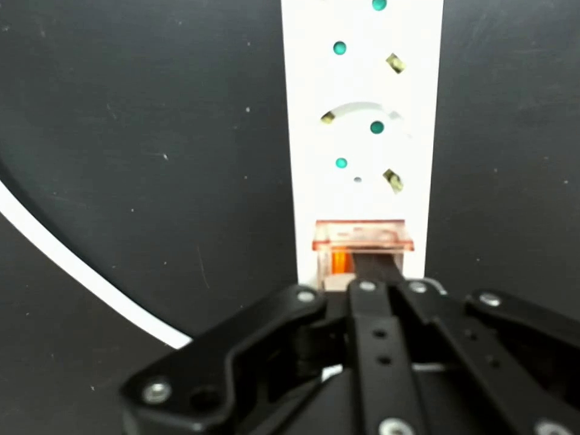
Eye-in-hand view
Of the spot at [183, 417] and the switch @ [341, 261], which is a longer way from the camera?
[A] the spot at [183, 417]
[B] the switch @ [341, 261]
B
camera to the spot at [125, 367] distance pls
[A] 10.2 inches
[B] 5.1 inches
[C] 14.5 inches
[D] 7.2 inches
A
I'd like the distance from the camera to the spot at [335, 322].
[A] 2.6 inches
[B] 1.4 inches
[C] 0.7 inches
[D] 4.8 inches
D
